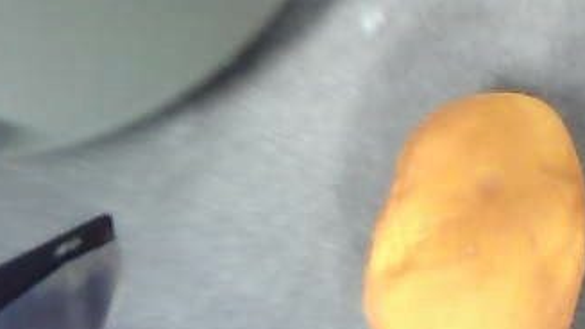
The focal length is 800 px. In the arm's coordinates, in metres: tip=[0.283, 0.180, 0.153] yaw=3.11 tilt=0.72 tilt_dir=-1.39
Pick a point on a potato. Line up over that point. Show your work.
Potato: pixel (480, 258)
Spot straight below the gripper: (452, 279)
Gap right in the image ~ 0.007 m
Gap up in the image ~ 0.005 m
Image right, in the arm's axes = (cos(yaw), sin(yaw)) = (cos(3.11), sin(3.11)) = (-1.000, 0.032)
Image up, in the arm's axes = (-sin(yaw), cos(yaw)) = (-0.032, -1.000)
Move = gap right * image right + gap up * image up = 0.007 * (-1.000, 0.032) + 0.005 * (-0.032, -1.000) = (-0.007, -0.005) m
New position = tip + move = (0.283, 0.180) + (-0.007, -0.005) = (0.276, 0.175) m
Distance to move = sqrt((-0.007)**2 + (-0.005)**2) = 0.009 m
Already lined up (within 0.02 m)? 0.009 < 0.02, so yes
